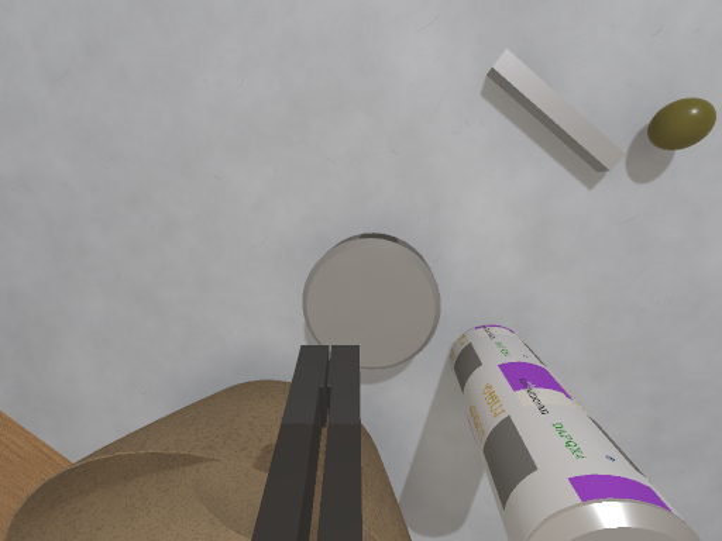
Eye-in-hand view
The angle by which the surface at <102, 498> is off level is 72 deg.
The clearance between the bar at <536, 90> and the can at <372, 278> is 0.104 m.
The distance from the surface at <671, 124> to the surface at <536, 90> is 0.069 m.
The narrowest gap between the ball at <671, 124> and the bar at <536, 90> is 0.014 m.
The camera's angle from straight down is 15 deg.
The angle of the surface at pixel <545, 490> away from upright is 0 deg.
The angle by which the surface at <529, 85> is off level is 0 deg.
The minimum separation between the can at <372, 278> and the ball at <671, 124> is 0.139 m.
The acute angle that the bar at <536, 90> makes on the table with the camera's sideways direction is 38 deg.
